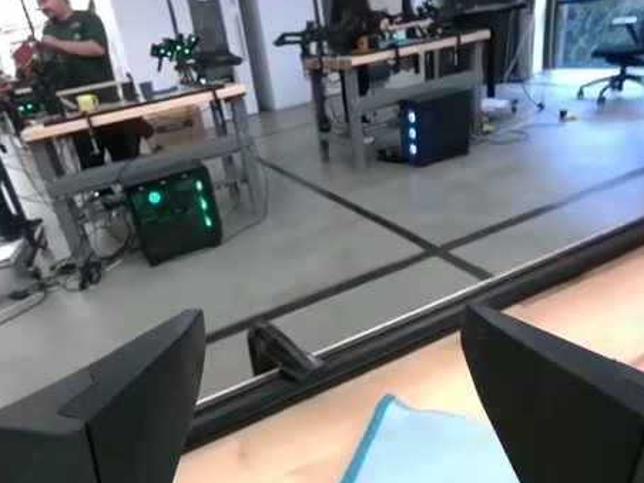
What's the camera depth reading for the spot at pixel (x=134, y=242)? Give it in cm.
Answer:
It's about 278 centimetres away.
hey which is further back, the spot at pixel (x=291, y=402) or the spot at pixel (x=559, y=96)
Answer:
That would be the spot at pixel (x=559, y=96).
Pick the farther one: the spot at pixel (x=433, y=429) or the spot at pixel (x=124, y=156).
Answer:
the spot at pixel (x=124, y=156)
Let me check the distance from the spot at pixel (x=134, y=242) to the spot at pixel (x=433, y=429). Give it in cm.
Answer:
Straight line: 277 centimetres.
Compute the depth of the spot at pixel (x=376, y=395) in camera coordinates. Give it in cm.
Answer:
I'd say 34 centimetres.
